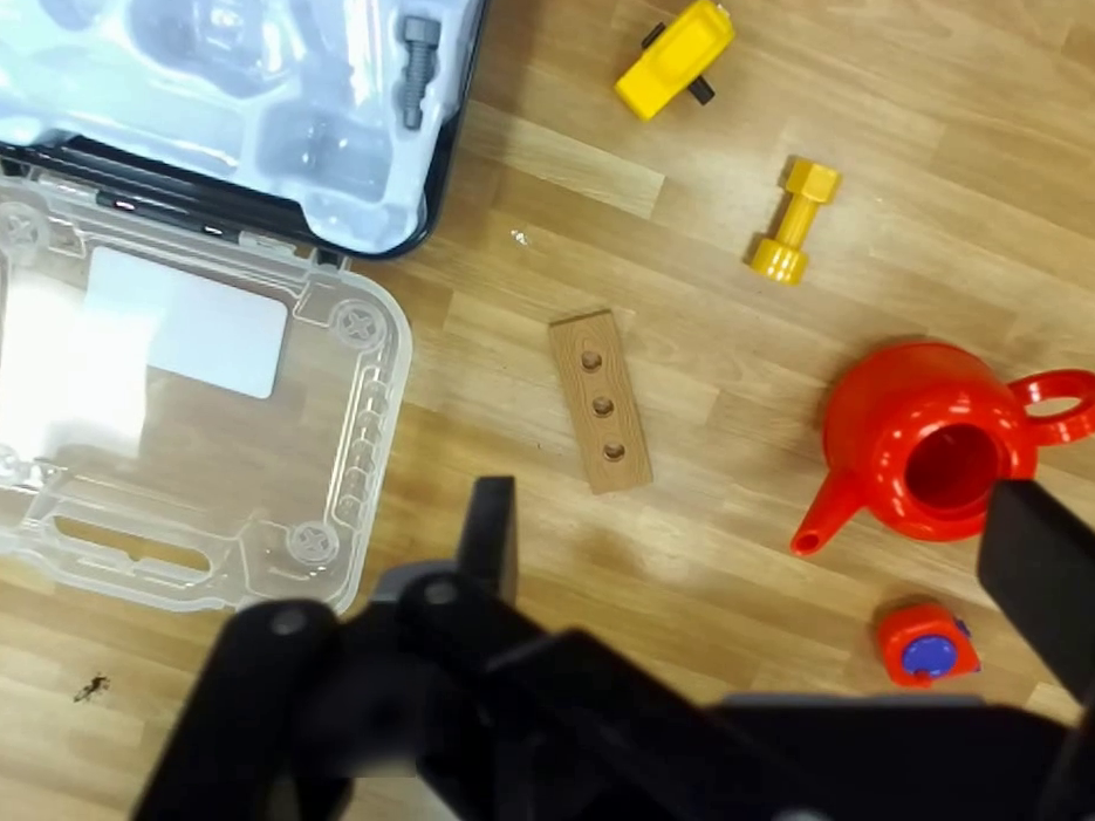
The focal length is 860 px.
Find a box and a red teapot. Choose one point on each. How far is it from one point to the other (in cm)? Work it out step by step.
Box: at (194, 203), depth ≈ 46.9 cm
Red teapot: at (916, 411), depth ≈ 45.9 cm
Gap across the image ≈ 40.6 cm
Depth gap = 46.9 − 45.9 = 1.0 cm
Distance = √(gap across the image² + depth gap²) = √(40.6² + 1.0²) = 40.6 cm
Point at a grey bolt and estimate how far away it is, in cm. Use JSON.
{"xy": [416, 70], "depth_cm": 44.1}
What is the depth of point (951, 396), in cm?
45.7
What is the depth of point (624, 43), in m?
0.477
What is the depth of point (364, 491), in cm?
54.3
